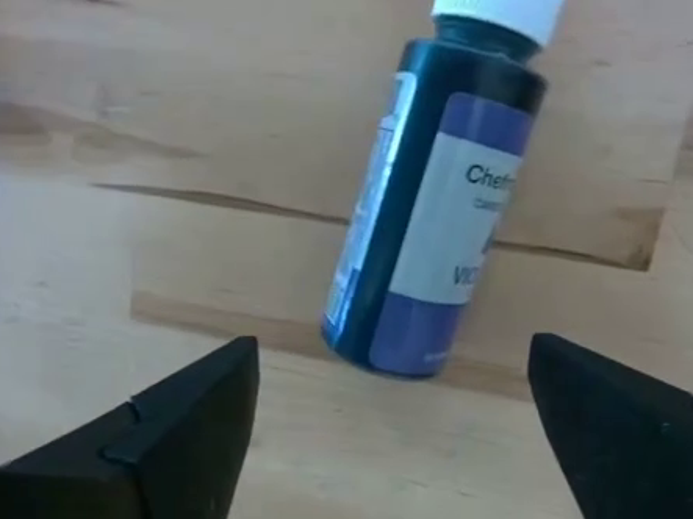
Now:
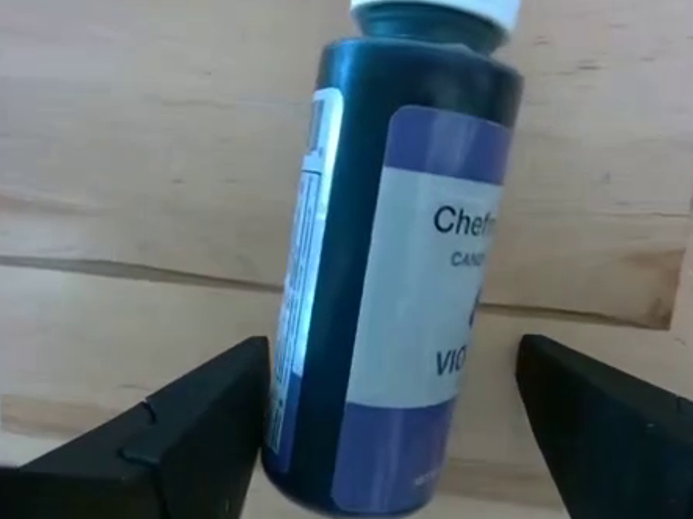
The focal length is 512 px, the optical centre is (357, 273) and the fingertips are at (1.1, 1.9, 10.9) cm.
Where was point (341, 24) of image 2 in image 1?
[423, 21]
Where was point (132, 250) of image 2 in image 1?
[234, 186]
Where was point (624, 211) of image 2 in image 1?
[618, 176]
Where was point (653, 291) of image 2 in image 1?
[636, 239]
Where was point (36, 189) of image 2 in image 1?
[168, 137]
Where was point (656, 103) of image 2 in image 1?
[651, 94]
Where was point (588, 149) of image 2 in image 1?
[595, 127]
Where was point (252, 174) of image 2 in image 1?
[336, 132]
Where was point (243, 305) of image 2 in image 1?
[315, 231]
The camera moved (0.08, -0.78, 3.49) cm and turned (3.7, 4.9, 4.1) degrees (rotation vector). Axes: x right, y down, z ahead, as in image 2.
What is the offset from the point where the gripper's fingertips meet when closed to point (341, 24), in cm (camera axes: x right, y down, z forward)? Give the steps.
In image 1: (423, 21)
Lens distortion: small
With the camera's turn undone = (423, 21) rotated by (-3.7, -4.9, -4.1) degrees = (361, 60)
Disparity in y = 60 - 24 = 36 px
Pixels from centre = 60 - 273 = -213 px
Depth = (focal length × move down - pixels from centre × move ahead) / disparity = (512 × (-0.78) - (-213) × 3.49) / 36 = (-399.36 - (-743.37)) / 36 = 344.01 / 36 = 9.6 cm
Right of the camera = (x - centre x) × depth / focal length = (341 - 357) × 9.6 / 512 = -0.3 cm
Down from the camera = (y - centre y) × depth / focal length = (24 - 273) × 9.6 / 512 = -4.7 cm
Offset = (right, down, depth) - fingertips = (-0.3, -4.7, 9.6) - (1.1, 1.9, 10.9) = (-1.4, -6.6, -1.3) cm
Is that point where the fingertips would close? no
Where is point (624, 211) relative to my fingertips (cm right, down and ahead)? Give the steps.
In image 1: (618, 176)
Lens distortion: small
With the camera's turn undone = (618, 176) rotated by (-3.7, -4.9, -4.1) degrees = (557, 197)
Disparity in x = 557 - 624 = -67 px
Pixels from centre = 557 - 357 = 200 px
Depth = (focal length × move right - pixels from centre × move ahead) / disparity = (512 × 0.08 - 200 × 3.49) / (-67) = (40.96 - 698) / (-67) = -657.04 / (-67) = 9.8 cm
Right of the camera = (x - centre x) × depth / focal length = (624 - 357) × 9.8 / 512 = 5.1 cm
Down from the camera = (y - centre y) × depth / focal length = (211 - 273) × 9.8 / 512 = -1.2 cm
Offset = (right, down, depth) - fingertips = (5.1, -1.2, 9.8) - (1.1, 1.9, 10.9) = (4.0, -3.1, -1.1) cm
Is that point where the fingertips would close? no
